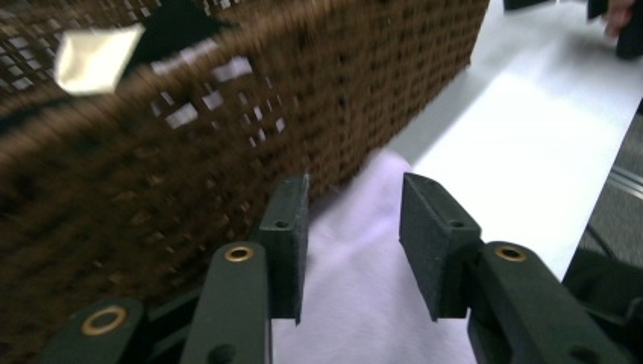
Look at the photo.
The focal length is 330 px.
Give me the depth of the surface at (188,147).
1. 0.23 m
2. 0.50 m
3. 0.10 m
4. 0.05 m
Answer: 3
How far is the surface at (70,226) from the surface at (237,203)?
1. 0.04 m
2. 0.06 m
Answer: 2
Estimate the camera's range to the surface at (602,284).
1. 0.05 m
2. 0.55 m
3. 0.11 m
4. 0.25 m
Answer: 4
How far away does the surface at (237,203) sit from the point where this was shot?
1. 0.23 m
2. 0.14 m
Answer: 2
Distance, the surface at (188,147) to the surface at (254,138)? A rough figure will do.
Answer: 0.03 m
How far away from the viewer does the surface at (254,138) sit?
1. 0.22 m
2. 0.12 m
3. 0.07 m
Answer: 2
